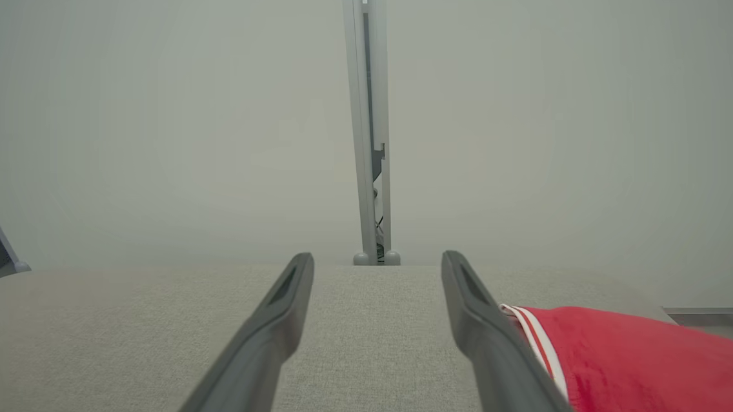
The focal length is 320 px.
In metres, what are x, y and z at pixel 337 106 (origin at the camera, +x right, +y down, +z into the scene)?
(-0.063, -0.211, 0.694)

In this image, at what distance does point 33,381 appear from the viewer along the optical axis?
30.3 centimetres

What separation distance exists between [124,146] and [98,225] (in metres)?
0.243

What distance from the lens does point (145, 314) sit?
399 millimetres

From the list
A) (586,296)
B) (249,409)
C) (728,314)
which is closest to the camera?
(249,409)

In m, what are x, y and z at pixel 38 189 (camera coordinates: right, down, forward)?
(-0.836, -0.043, 0.802)

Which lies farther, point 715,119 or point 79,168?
point 79,168

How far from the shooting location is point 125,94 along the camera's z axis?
2.351 ft

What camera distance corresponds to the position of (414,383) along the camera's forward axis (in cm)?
27.0

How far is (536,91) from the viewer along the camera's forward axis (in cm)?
63.9

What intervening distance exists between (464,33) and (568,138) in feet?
0.984

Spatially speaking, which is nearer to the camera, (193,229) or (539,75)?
(539,75)

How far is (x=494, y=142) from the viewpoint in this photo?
678mm

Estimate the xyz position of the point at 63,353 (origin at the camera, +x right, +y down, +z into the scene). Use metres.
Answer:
(-0.343, 0.166, 0.340)

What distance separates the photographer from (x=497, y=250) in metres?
0.754

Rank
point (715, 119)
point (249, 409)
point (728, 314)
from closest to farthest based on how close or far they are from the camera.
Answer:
point (249, 409)
point (715, 119)
point (728, 314)

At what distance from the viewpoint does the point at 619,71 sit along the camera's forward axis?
1.994 feet

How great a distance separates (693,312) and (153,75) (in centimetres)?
140.1

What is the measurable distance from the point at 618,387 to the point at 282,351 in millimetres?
252

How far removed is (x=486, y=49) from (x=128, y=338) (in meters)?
0.733

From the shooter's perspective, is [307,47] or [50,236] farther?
[50,236]

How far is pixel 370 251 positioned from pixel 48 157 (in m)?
0.817

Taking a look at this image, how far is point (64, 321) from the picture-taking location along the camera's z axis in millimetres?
403
